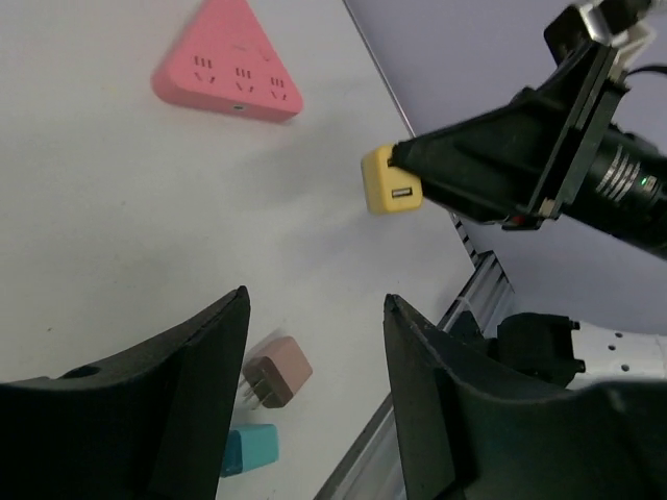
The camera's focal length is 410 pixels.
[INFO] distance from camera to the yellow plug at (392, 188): 24cm.
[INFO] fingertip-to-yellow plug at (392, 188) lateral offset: 4cm right.
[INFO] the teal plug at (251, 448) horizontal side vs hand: Left.
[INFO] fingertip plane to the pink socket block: 28cm.
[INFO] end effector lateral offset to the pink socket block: 9cm left.
